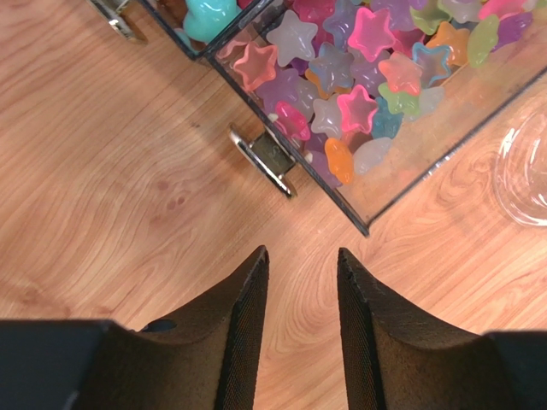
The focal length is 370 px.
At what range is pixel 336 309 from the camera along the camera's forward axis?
215 millimetres

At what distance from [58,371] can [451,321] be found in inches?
9.38

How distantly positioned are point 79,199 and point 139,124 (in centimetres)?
4.9

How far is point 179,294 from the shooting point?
0.676 feet

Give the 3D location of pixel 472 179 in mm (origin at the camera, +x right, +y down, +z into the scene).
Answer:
(110, -14, 195)

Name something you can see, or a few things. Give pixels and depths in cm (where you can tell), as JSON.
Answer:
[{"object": "candies", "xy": [355, 77]}, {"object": "metal latch", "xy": [263, 157], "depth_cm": 16.4}]

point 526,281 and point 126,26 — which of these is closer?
point 126,26

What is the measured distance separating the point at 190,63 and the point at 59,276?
128 mm

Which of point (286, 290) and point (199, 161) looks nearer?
point (199, 161)

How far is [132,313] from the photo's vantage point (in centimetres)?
20.8

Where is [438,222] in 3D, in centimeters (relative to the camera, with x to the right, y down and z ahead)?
(9.4, 1.0, 20.2)

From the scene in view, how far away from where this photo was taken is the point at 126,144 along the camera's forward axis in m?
0.181

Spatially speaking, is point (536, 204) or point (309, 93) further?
point (536, 204)

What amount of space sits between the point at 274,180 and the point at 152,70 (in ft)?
0.244

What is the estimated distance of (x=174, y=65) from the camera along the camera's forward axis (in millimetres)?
172

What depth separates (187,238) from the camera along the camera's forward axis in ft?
0.646

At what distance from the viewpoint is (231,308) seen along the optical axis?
0.085 metres

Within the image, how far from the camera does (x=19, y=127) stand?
6.96 inches
